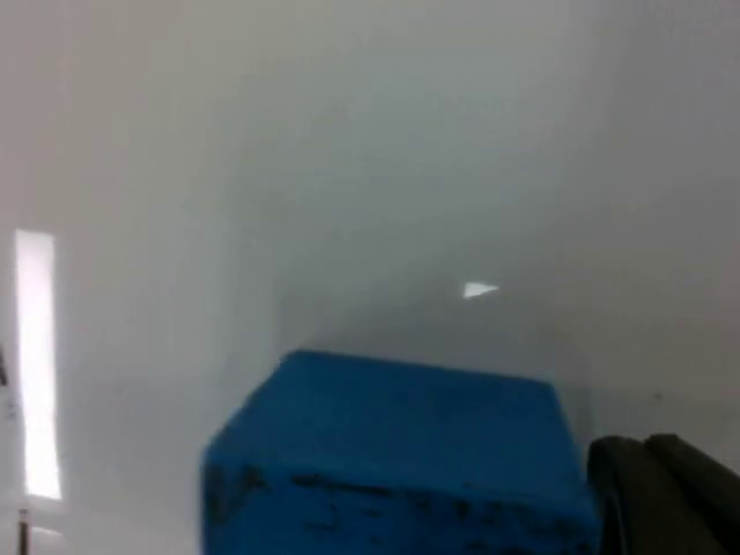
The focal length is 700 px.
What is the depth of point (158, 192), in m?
0.142
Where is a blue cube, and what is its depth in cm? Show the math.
Location: (400, 457)
Edges: (205, 452), (577, 452)
Apparent size = 577 - 205 = 372 px
True size ≈ 5.3 cm
Distance = focal length × true size / apparent size = 700 × 5.3 / 372 = 10.0 cm
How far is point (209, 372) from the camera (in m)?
0.147
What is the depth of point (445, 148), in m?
0.131
